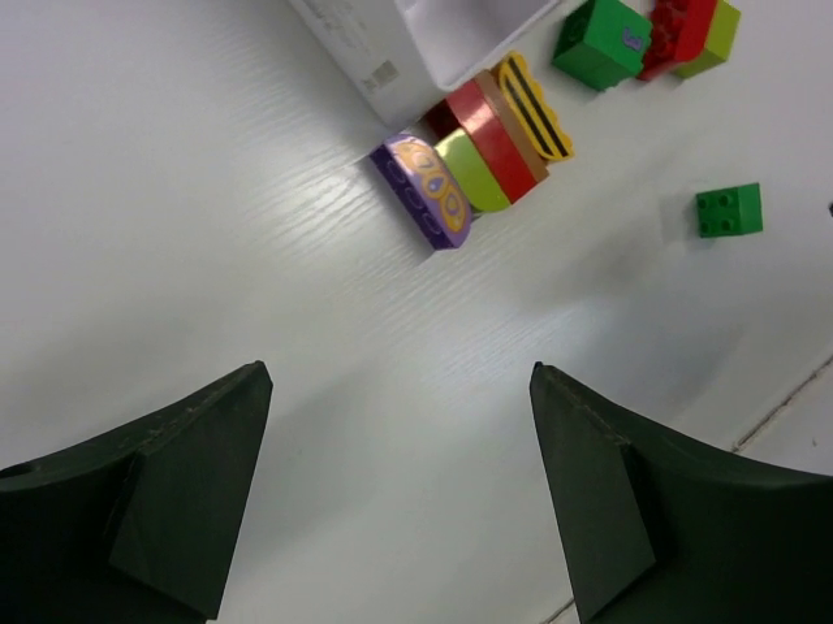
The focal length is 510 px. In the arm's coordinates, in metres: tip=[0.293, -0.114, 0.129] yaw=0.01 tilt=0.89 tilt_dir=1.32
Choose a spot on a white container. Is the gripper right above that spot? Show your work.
White container: pixel (406, 52)
Spot straight below the gripper: (335, 343)
Error right in the picture ≈ 0.018 m
Error up in the picture ≈ 0.120 m
Picture right, in the arm's axes = (cos(yaw), sin(yaw)) = (cos(0.01), sin(0.01)) = (1.000, 0.010)
Picture up, in the arm's axes = (-sin(yaw), cos(yaw)) = (-0.010, 1.000)
Move = error right × picture right + error up × picture up = 0.018 × (1.000, 0.010) + 0.120 × (-0.010, 1.000) = (0.017, 0.120) m
Goal = tip + move = (0.293, -0.114) + (0.017, 0.120) = (0.310, 0.006) m
Length of the move = √(0.017² + 0.120²) = 0.121 m
Lined up (within 0.02 m)? 0.121 ≥ 0.02, so no
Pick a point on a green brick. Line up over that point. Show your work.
Green brick: pixel (726, 211)
Spot straight below the gripper: (335, 343)
Error right in the picture ≈ 0.248 m
Error up in the picture ≈ 0.079 m
Picture right, in the arm's axes = (cos(yaw), sin(yaw)) = (cos(0.01), sin(0.01)) = (1.000, 0.010)
Picture up, in the arm's axes = (-sin(yaw), cos(yaw)) = (-0.010, 1.000)
Move = error right × picture right + error up × picture up = 0.248 × (1.000, 0.010) + 0.079 × (-0.010, 1.000) = (0.247, 0.081) m
Goal = tip + move = (0.293, -0.114) + (0.247, 0.081) = (0.540, -0.033) m
Length of the move = √(0.247² + 0.081²) = 0.260 m
Lined up already (within 0.02 m)? 0.260 ≥ 0.02, so no
